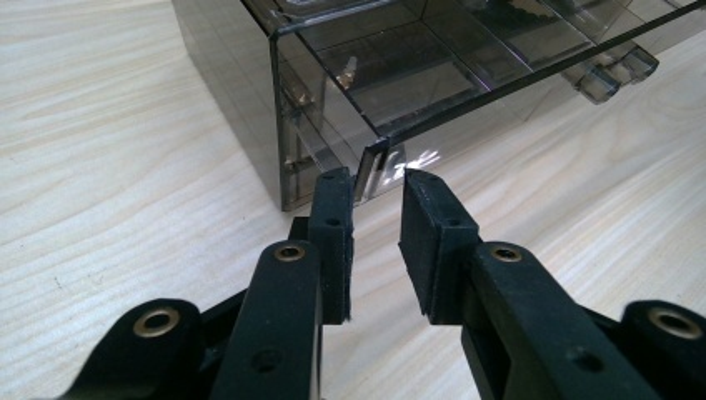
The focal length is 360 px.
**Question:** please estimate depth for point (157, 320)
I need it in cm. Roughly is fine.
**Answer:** It's roughly 6 centimetres from the lens.

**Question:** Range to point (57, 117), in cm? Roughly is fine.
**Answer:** 19 centimetres or so.

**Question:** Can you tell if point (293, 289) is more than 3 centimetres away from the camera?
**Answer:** Yes.

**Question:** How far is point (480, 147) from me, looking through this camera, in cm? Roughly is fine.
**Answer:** Approximately 23 centimetres.

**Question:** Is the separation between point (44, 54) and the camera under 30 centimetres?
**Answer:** Yes.

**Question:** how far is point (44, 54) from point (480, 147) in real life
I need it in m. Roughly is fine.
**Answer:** Approximately 0.27 metres.

